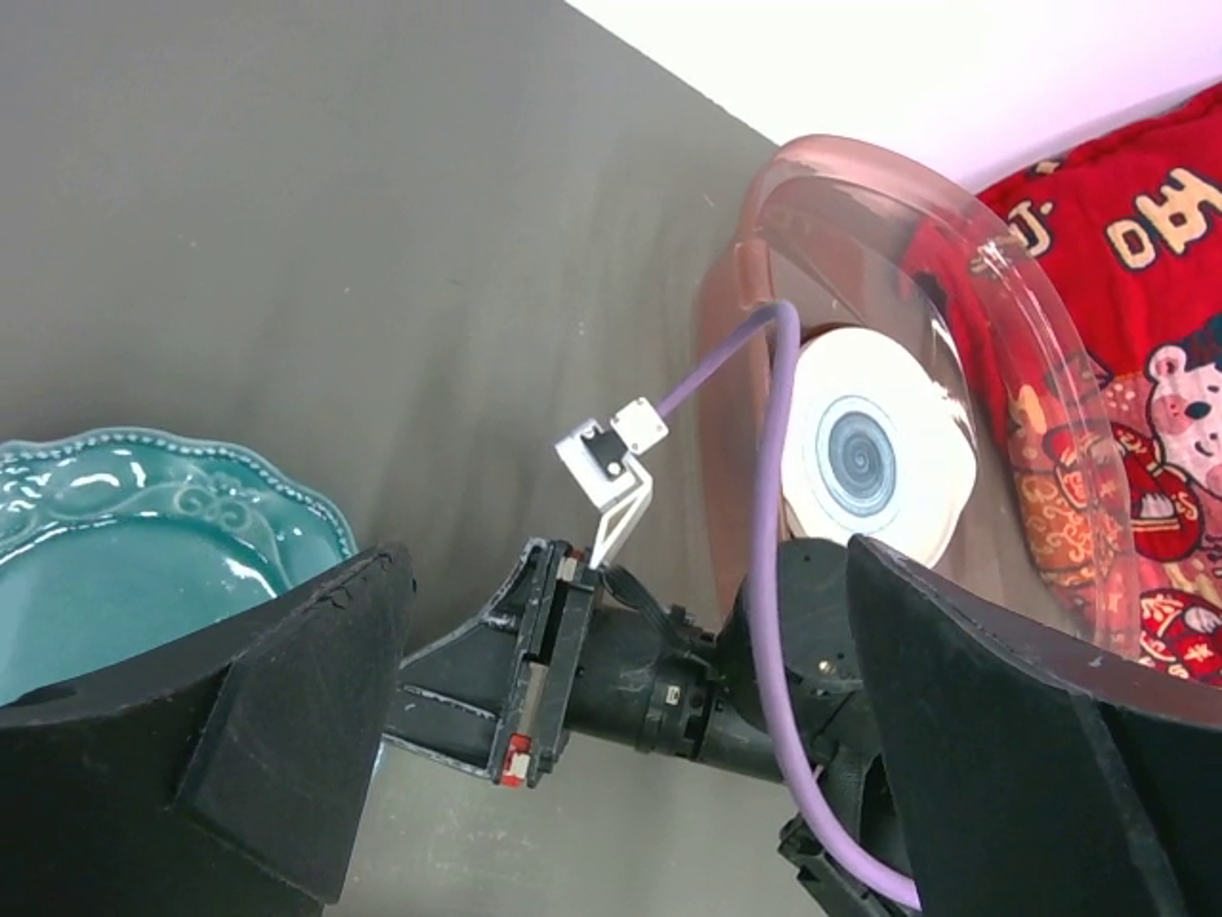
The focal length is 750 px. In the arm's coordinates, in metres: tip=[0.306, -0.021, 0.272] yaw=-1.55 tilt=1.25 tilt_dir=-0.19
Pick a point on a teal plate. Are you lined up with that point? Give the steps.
Teal plate: at (142, 535)
Going straight down, the gripper lands at: (344, 641)
Error right in the picture ≈ -0.090 m
Error up in the picture ≈ 0.039 m
Picture right, in the arm's axes = (cos(yaw), sin(yaw)) = (cos(-1.55), sin(-1.55)) = (0.021, -1.000)
Picture up, in the arm's axes = (-sin(yaw), cos(yaw)) = (1.000, 0.021)
Move = error right × picture right + error up × picture up = -0.090 × (0.021, -1.000) + 0.039 × (1.000, 0.021) = (0.037, 0.091) m
New position = tip + move = (0.306, -0.021) + (0.037, 0.091) = (0.343, 0.070) m
Distance to move = √(0.037² + 0.091²) = 0.098 m
Lined up (within 0.02 m)? 0.098 ≥ 0.02, so no
